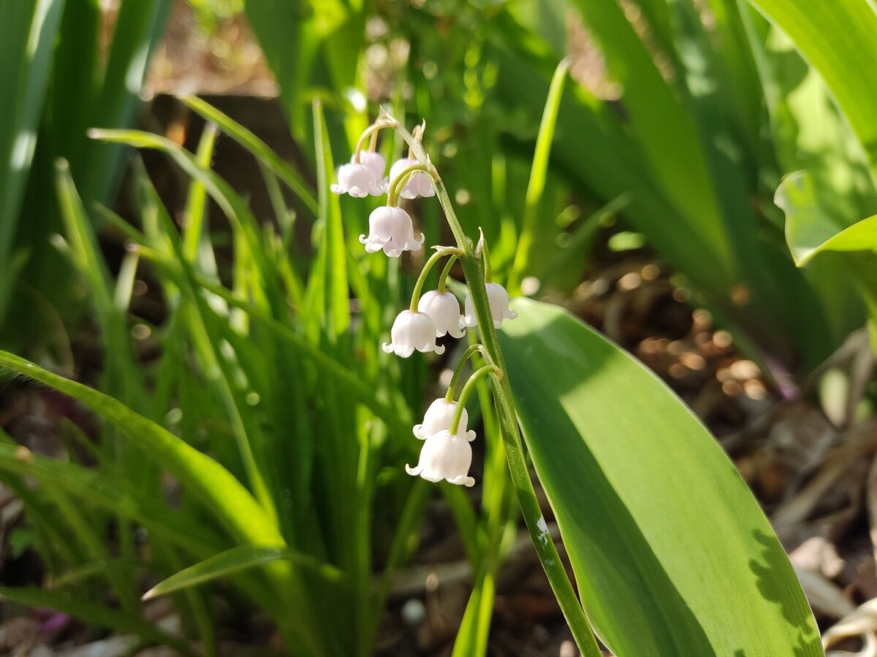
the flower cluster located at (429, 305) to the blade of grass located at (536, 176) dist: 3 inches.
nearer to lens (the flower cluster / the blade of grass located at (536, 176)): The flower cluster.
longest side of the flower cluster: 2 inches.
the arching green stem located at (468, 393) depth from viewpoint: 4 inches.
